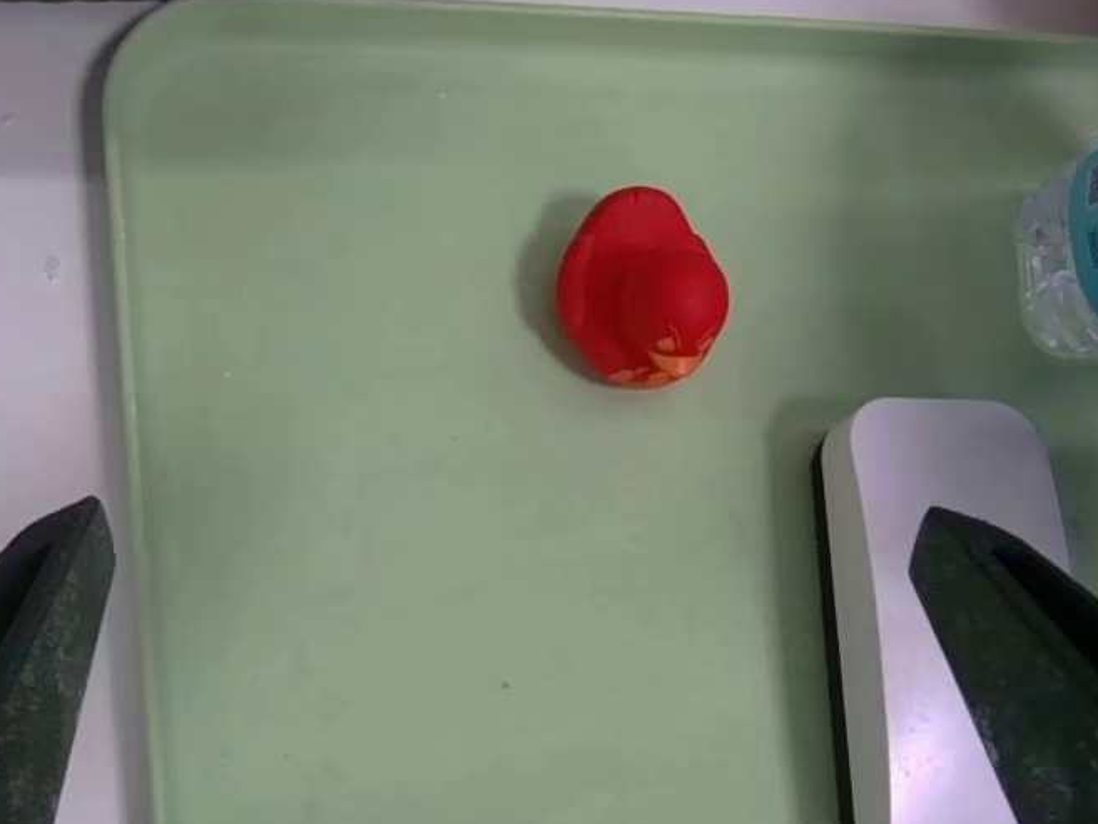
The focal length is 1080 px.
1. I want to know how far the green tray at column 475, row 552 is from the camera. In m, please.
About 0.276 meters
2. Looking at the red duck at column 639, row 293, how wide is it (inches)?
About 1.6 inches
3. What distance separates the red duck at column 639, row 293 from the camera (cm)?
About 25.9 centimeters
